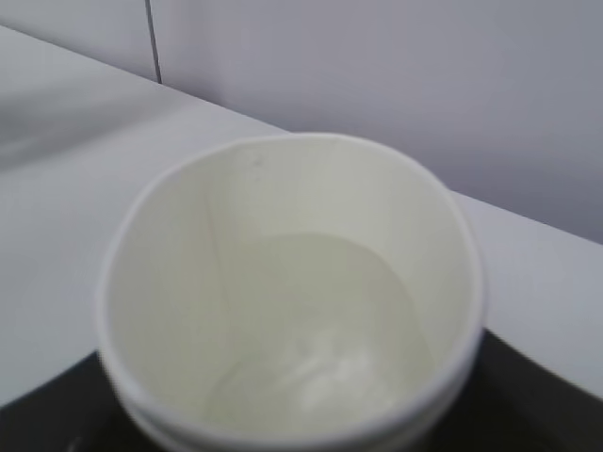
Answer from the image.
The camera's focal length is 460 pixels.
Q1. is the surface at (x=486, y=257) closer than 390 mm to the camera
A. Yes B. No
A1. A. Yes

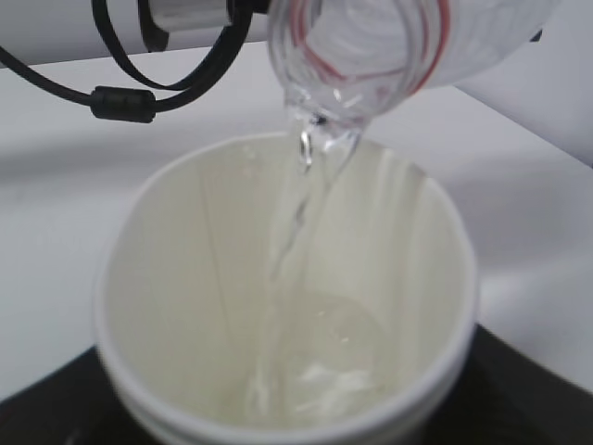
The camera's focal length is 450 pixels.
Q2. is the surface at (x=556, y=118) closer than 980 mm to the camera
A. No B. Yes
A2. B. Yes

